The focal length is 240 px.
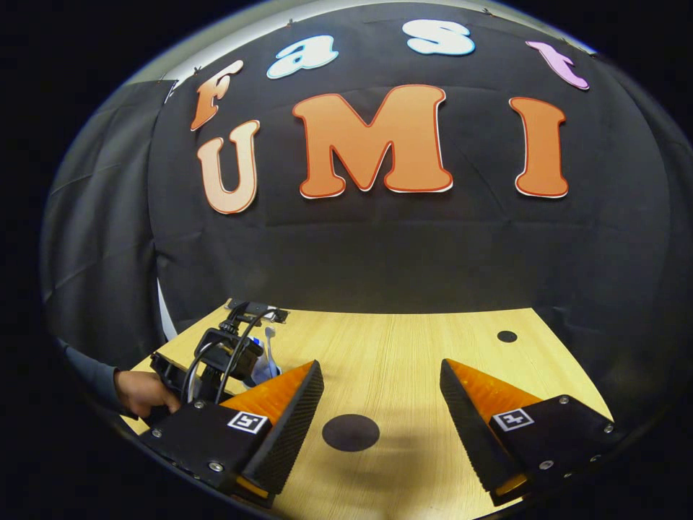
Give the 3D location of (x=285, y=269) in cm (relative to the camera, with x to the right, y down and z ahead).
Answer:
(-18.4, 2.7, 70.0)

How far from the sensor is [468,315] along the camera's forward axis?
0.599m

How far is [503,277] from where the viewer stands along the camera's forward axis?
1.742 ft

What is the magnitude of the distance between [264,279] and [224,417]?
71.7 cm

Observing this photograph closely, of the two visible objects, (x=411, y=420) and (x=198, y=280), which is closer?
(x=411, y=420)

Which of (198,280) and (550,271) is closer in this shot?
(550,271)

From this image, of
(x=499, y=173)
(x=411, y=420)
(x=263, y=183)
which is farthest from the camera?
(x=263, y=183)

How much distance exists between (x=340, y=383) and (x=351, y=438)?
0.150m

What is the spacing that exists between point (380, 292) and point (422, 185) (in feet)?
1.123

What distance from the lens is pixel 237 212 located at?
65.5cm

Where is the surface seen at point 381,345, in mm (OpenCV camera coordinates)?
(83, 234, 539)

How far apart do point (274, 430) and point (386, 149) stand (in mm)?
532

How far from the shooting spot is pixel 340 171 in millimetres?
516

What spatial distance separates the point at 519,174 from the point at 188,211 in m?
1.002

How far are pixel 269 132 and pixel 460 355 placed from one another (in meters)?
0.775

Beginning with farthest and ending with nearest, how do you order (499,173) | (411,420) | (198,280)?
(198,280)
(499,173)
(411,420)

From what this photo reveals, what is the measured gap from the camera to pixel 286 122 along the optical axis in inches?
19.24

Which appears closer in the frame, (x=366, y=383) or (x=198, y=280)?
(x=366, y=383)

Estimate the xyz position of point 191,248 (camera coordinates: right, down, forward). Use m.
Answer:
(-0.600, -0.066, 0.775)

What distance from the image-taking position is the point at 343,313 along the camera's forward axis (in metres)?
0.716

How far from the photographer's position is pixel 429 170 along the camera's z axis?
0.458 metres

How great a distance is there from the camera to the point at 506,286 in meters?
0.538

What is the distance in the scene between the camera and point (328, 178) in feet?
1.739
